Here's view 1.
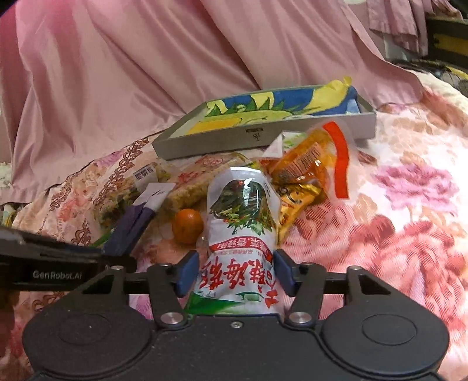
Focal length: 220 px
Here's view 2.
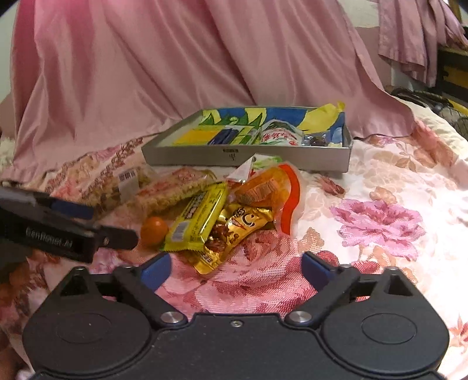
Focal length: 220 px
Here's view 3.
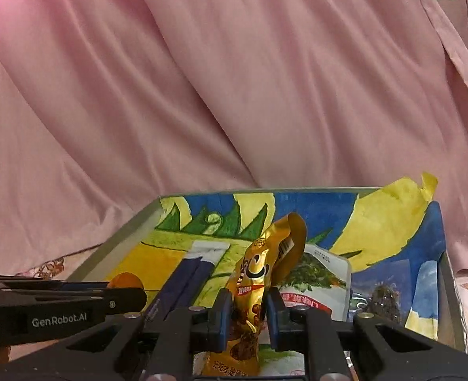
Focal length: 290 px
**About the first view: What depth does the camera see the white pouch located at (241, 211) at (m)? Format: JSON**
{"answer_m": 0.141}

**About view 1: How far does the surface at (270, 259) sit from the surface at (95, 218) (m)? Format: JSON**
{"answer_m": 0.236}

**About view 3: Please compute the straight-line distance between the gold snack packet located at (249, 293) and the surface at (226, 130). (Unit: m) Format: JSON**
{"answer_m": 0.267}

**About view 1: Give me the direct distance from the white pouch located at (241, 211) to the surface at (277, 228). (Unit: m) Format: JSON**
{"answer_m": 0.028}

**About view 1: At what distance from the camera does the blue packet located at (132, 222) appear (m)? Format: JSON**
{"answer_m": 0.197}

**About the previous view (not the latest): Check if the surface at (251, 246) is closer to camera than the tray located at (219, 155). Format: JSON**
{"answer": true}

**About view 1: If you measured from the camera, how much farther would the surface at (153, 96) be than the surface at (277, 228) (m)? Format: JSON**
{"answer_m": 0.387}

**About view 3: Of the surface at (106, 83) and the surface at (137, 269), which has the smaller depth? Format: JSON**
{"answer": "surface at (137, 269)"}

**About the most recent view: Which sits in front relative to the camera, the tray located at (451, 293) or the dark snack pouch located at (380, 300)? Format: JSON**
{"answer": "tray"}

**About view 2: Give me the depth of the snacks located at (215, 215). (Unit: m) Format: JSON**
{"answer_m": 0.231}

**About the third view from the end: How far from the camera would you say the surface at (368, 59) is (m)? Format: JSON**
{"answer_m": 0.361}

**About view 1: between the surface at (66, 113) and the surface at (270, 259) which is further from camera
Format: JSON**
{"answer": "surface at (66, 113)"}

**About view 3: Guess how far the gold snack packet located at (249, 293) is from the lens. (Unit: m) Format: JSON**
{"answer_m": 0.122}

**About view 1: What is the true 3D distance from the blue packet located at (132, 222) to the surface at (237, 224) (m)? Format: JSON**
{"answer_m": 0.120}

